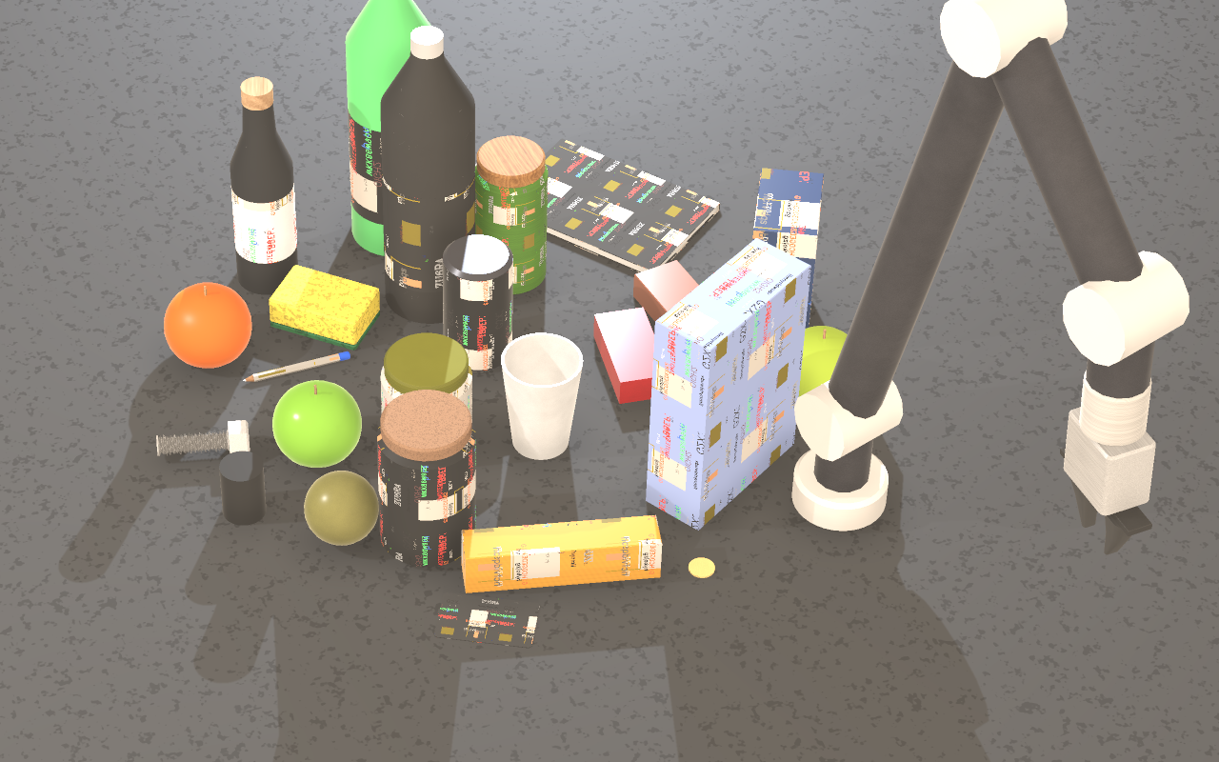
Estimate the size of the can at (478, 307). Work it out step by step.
Physical span ~ 13.3 cm
Edges: (478, 234), (478, 371)
Apparent span = 371 - 234 = 137 px
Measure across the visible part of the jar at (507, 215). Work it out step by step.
Physical span ~ 6.9 cm
Edges: (475, 215), (547, 215)
Apparent span = 547 - 475 = 72 px
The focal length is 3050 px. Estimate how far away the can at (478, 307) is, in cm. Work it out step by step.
Distance from the camera = focal length * physical span / apparent span = 3050 * 13.3 / 137 = 296.1 cm
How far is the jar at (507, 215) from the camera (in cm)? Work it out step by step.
Distance from the camera = focal length * physical span / apparent span = 3050 * 6.9 / 72 = 292.3 cm
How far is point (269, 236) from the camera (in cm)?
293.8
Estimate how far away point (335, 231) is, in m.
3.06
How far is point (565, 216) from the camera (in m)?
3.07
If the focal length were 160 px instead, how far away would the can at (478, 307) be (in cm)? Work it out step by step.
Distance from the camera = focal length * physical span / apparent span = 160 * 13.3 / 137 = 15.5 cm
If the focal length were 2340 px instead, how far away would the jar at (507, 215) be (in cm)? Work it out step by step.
Distance from the camera = focal length * physical span / apparent span = 2340 * 6.9 / 72 = 224.2 cm
